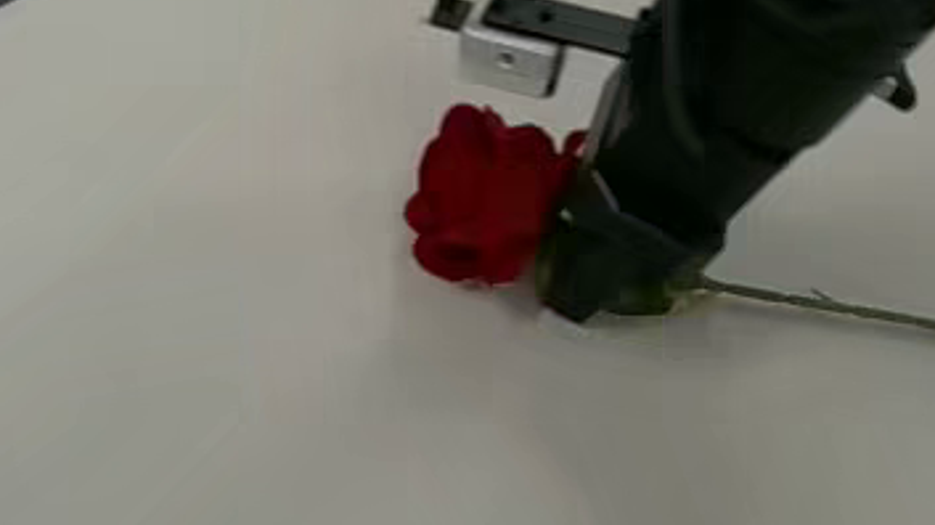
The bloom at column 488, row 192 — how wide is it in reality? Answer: About 0.065 m
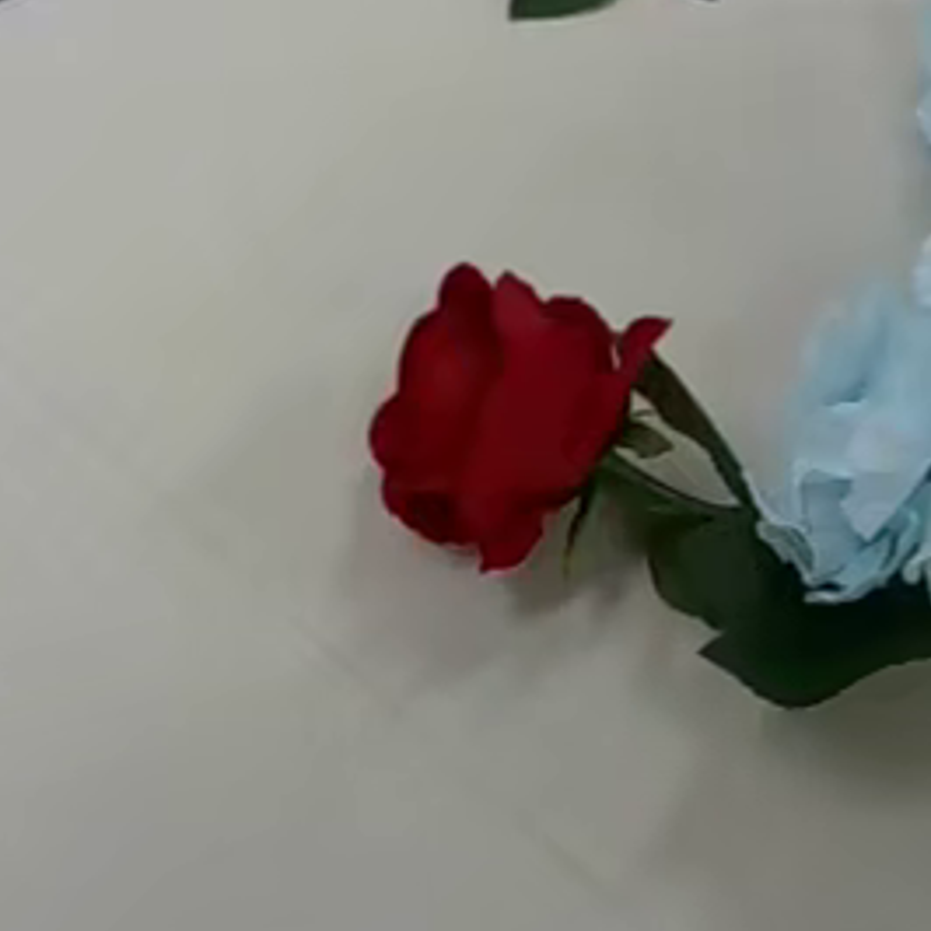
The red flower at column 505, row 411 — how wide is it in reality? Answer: About 0.064 m
